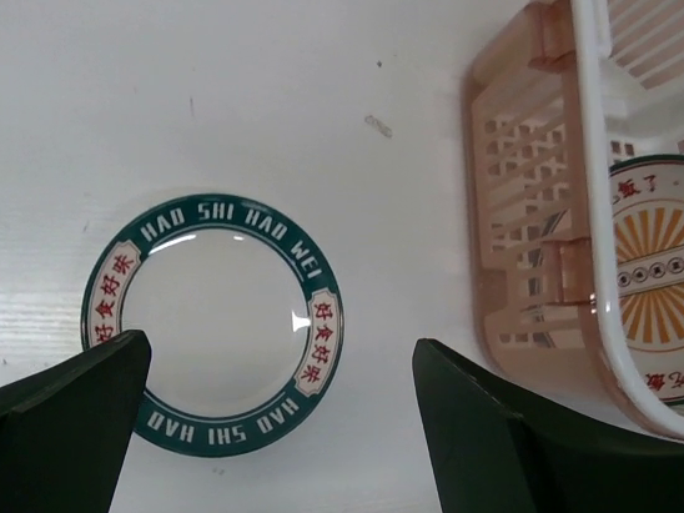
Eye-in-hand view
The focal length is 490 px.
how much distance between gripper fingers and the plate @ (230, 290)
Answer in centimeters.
24.8 centimeters
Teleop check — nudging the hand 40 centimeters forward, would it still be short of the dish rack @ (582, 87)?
no
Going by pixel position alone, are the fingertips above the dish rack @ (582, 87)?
no
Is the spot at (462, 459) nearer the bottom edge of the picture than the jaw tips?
yes
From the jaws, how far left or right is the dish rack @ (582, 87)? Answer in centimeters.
right: 19.8 centimeters
